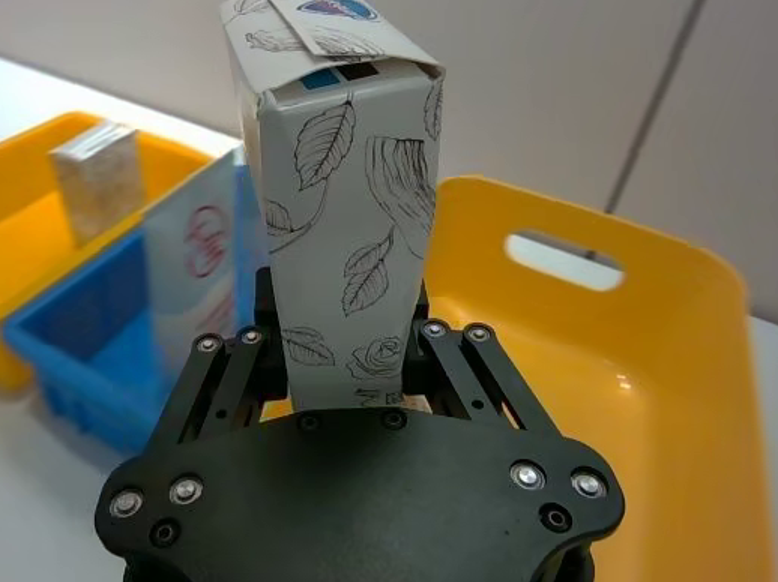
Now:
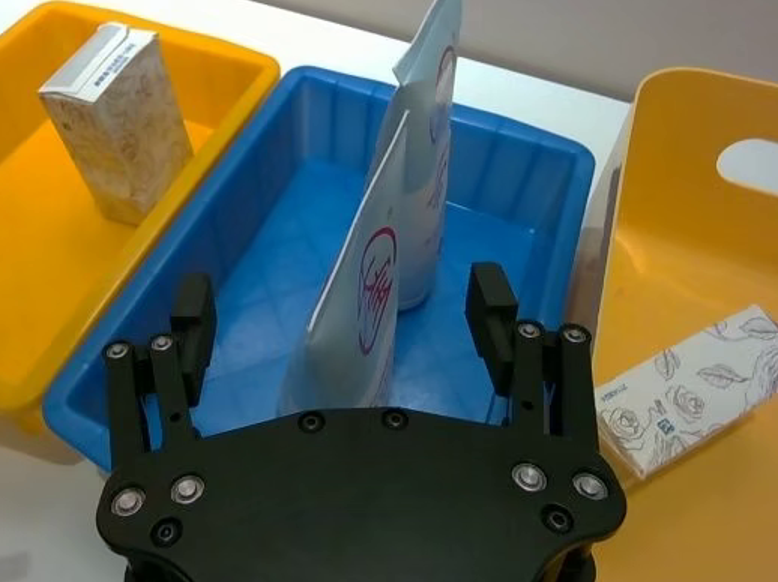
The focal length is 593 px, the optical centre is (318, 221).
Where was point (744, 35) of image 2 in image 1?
[545, 180]
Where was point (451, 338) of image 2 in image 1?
hidden
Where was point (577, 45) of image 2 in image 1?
hidden
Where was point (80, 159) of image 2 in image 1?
[67, 203]
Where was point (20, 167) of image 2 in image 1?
[26, 217]
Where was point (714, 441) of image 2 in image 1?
hidden
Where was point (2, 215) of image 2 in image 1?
[5, 246]
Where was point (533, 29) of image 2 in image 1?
hidden
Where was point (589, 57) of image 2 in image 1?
hidden
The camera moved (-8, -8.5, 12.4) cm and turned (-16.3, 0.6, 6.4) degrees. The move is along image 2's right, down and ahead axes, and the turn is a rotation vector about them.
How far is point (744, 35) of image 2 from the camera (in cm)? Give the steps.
Same point in image 1: (545, 180)
Lens distortion: small
Corrected for the turn = (545, 180) rotated by (16.3, -0.6, -6.4) degrees = (537, -24)
Shift in x = 537 - 744 = -207 px
Pixels from centre = 537 - 318 = 219 px
Depth = (focal length * move right - pixels from centre * move ahead) / shift = (593 * (-8) - 219 * 12.4) / (-207) = (-4744 - 2715.6) / (-207) = -7459.6 / (-207) = 36.0 cm
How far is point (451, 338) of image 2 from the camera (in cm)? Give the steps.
Same point in image 1: hidden, so can't triangulate
Estimated depth ≈ 31.1 cm
